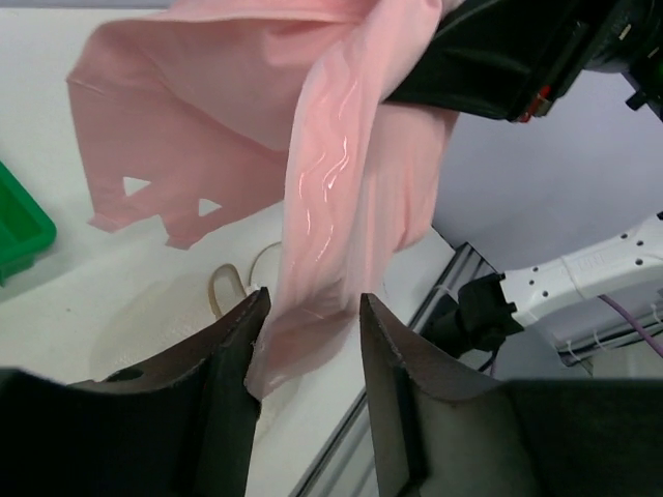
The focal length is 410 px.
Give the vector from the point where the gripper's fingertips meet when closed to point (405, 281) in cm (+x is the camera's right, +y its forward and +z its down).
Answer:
(13.3, 53.6, 3.3)

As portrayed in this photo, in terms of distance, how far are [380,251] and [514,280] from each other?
0.388 meters

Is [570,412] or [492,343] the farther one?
[492,343]

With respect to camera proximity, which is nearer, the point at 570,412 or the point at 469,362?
the point at 570,412

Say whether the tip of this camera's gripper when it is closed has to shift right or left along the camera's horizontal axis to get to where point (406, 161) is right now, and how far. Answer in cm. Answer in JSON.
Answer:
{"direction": "right", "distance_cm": 4.3}

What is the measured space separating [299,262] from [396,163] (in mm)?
96

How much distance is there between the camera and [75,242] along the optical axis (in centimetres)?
42.4

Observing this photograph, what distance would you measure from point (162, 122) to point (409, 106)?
0.436 ft

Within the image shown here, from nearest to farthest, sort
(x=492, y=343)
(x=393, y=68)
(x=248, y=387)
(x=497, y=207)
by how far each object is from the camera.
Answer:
(x=248, y=387) < (x=393, y=68) < (x=492, y=343) < (x=497, y=207)

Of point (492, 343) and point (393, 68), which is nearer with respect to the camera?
point (393, 68)

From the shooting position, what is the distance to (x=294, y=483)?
1.358 ft

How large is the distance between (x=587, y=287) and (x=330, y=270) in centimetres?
45.5

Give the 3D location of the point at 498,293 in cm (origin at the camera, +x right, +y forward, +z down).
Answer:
(21.8, 52.2, 5.5)

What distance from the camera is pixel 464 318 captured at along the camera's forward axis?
55.4 cm

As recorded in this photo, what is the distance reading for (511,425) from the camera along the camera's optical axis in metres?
0.032

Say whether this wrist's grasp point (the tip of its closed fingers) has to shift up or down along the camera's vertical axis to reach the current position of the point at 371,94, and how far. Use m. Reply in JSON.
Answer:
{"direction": "up", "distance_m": 0.065}

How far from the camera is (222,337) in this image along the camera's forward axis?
98 millimetres

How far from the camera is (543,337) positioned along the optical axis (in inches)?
32.50

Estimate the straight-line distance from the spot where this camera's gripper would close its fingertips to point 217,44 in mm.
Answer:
109

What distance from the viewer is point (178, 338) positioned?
429 millimetres

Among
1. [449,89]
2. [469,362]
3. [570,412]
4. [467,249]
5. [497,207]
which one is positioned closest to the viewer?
[570,412]

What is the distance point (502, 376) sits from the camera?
687 millimetres

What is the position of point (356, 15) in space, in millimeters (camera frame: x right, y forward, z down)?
(10, 148, -87)

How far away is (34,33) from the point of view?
543 mm

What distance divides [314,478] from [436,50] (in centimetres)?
41.9

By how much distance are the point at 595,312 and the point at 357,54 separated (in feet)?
2.777

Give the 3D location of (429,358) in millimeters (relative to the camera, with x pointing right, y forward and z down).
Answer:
(21, 86, 23)
